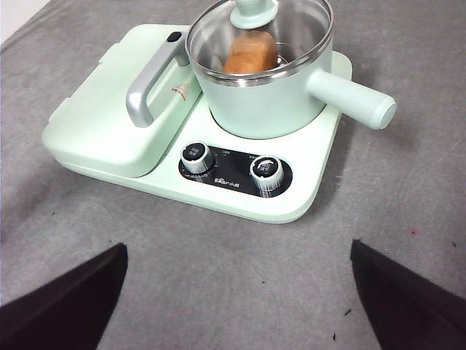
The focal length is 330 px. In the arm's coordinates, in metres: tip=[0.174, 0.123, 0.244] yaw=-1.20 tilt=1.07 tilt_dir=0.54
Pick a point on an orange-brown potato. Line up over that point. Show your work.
Orange-brown potato: at (250, 52)
Spot straight below the gripper: below the image
Gap right in the image ≈ -0.011 m
Gap up in the image ≈ 0.258 m
Image right, in the arm's axes = (cos(yaw), sin(yaw)) = (cos(-1.20), sin(-1.20)) = (0.362, -0.932)
Image up, in the arm's axes = (-sin(yaw), cos(yaw)) = (0.932, 0.362)
Move = gap right * image right + gap up * image up = -0.011 * (0.362, -0.932) + 0.258 * (0.932, 0.362) = (0.236, 0.104) m
New position = tip + move = (0.174, 0.123) + (0.236, 0.104) = (0.410, 0.227) m
Length of the move = sqrt(0.236^2 + 0.104^2) = 0.258 m
Lined up before the move (within 0.02 m)? 0.258 >= 0.02, so no
